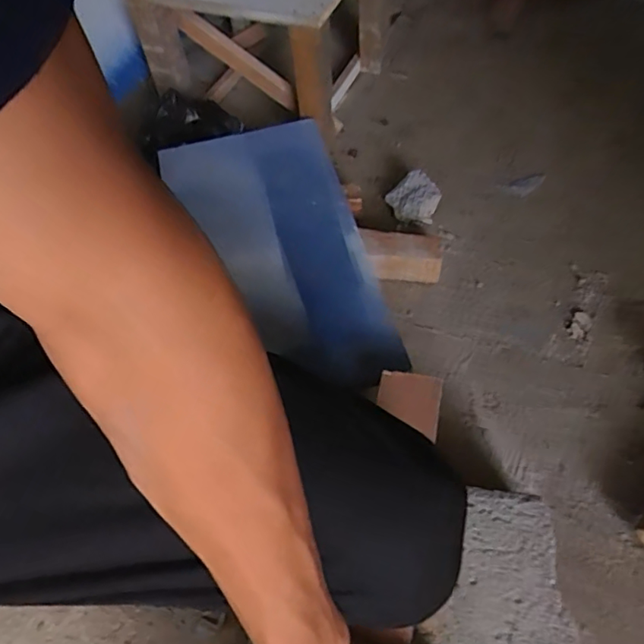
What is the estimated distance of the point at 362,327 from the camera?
0.574 metres

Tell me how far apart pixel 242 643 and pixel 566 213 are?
657 millimetres

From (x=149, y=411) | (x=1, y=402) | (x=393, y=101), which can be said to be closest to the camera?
(x=149, y=411)

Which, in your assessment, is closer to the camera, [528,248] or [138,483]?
[138,483]

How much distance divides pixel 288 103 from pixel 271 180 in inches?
7.05

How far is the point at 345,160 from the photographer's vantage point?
2.690 ft

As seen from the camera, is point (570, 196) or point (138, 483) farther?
point (570, 196)

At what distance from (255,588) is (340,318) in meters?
0.362

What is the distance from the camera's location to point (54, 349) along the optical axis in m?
0.203

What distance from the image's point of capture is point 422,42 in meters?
1.047

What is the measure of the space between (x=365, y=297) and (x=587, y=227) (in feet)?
1.176

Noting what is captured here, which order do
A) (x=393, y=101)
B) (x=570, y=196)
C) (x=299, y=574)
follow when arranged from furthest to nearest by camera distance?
(x=393, y=101)
(x=570, y=196)
(x=299, y=574)

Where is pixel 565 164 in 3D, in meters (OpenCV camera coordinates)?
(0.354, -0.229, 0.803)

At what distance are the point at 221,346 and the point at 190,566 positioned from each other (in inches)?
7.03

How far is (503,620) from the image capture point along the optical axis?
40.9cm

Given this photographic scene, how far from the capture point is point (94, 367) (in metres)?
0.204

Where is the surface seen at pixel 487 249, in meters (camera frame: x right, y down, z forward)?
(0.214, -0.093, 0.712)

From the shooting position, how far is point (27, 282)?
0.578 feet

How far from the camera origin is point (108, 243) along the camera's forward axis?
17.9cm

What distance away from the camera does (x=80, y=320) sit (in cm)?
18.9

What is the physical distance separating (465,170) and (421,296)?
276mm

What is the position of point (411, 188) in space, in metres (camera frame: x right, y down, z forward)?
(0.120, -0.177, 0.735)

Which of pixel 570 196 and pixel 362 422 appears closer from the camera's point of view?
pixel 362 422
